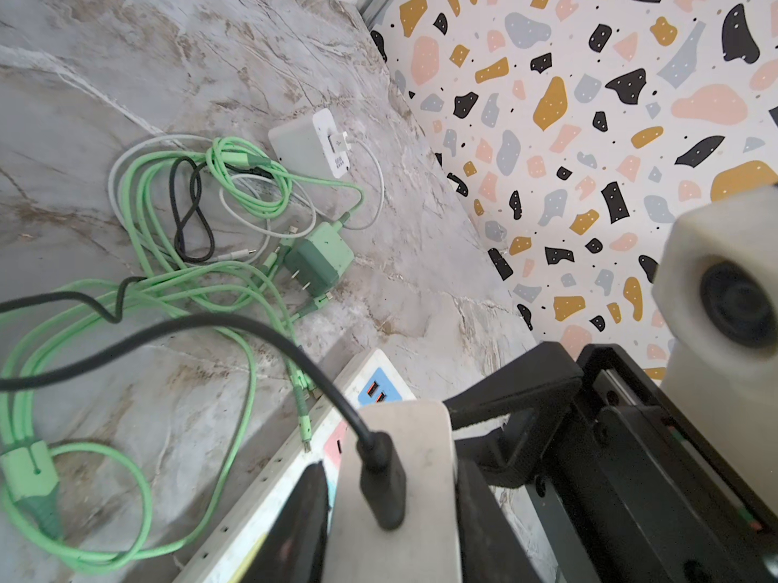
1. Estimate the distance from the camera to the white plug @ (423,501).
89 millimetres
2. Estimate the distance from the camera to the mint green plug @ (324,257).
290 millimetres
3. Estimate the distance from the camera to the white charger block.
294 millimetres
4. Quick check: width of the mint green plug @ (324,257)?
49 millimetres
